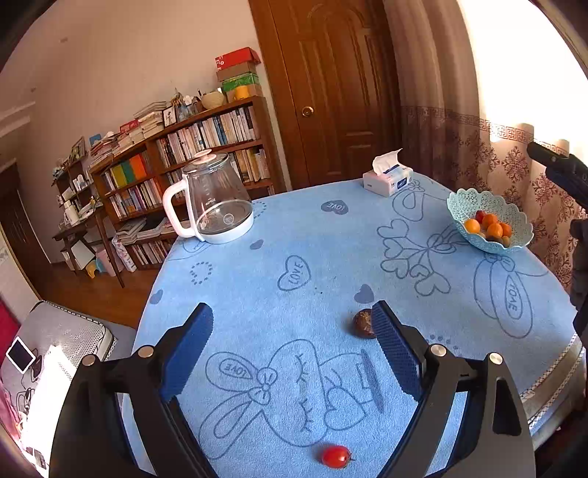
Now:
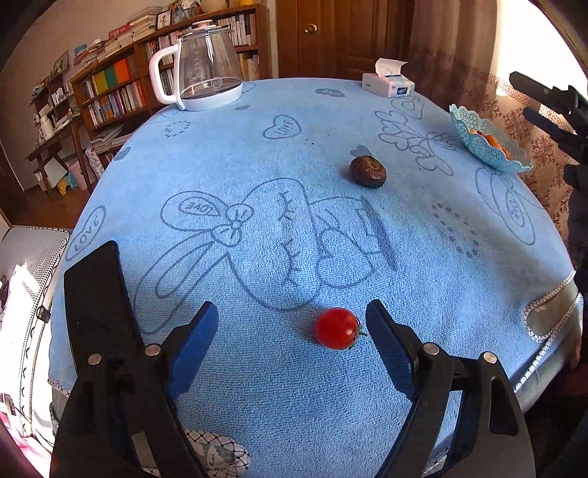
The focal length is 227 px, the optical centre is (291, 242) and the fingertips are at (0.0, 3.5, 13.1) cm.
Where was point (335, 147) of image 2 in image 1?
[341, 294]
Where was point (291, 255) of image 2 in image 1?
[306, 411]
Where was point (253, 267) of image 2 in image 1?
[281, 420]
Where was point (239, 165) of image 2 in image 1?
[261, 325]
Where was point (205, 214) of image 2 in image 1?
[241, 376]
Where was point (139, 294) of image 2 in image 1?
[202, 434]
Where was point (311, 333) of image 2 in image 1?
[320, 460]
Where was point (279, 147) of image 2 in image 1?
[293, 302]
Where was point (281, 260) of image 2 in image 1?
[299, 415]
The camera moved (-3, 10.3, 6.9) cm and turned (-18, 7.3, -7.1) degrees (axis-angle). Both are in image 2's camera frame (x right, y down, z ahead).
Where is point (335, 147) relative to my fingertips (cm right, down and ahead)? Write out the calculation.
In image 1: (341, 294)
Lens distortion: too large to triangulate
Depth by eye: about 27.9 cm
Right of the camera: about 5.8 cm
Down from the camera: about -12.6 cm
Offset = (right, down, depth) - fingertips = (5.8, -12.6, 27.9) - (0.0, 3.5, 13.1) = (5.8, -16.1, 14.8) cm
Would closing now pinch that exact spot? no
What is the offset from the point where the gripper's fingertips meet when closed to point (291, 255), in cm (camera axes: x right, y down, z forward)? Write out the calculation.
In image 1: (306, 411)
Lens distortion: too large to triangulate
Depth by eye: about 17.3 cm
Right of the camera = (x - centre x) * depth / focal length = (291 - 291) * 17.3 / 227 = 0.0 cm
Down from the camera = (y - centre y) * depth / focal length = (255 - 242) * 17.3 / 227 = 1.0 cm
Offset = (right, down, depth) - fingertips = (0.0, 1.0, 17.3) - (0.0, 3.5, 13.1) = (0.0, -2.5, 4.2) cm
Would closing now pinch that exact spot? no
